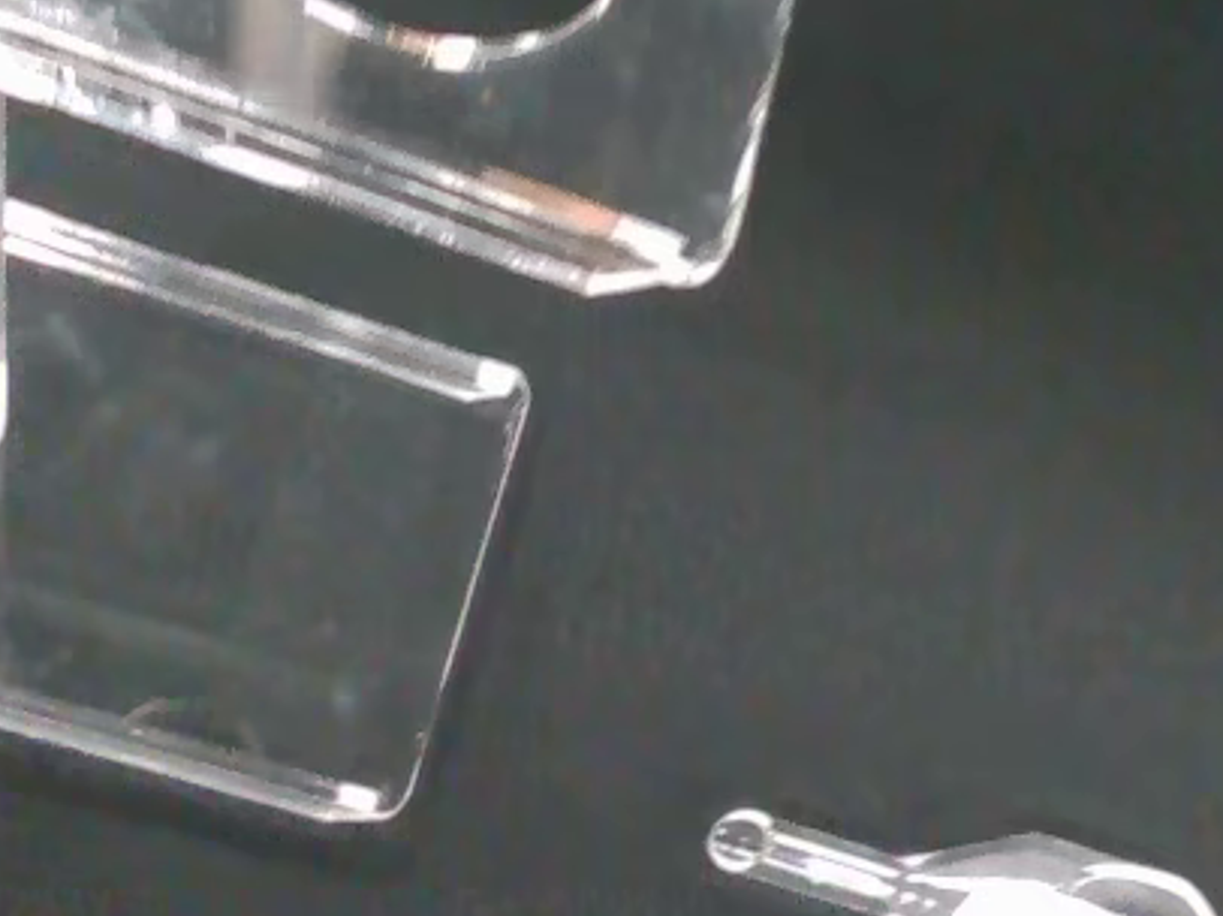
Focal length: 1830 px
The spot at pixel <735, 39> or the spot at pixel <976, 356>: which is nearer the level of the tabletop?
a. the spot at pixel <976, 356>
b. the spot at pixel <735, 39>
a
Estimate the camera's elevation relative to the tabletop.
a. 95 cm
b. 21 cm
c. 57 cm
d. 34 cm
d
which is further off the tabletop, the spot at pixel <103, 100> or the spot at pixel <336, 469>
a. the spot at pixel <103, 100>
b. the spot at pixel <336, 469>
a
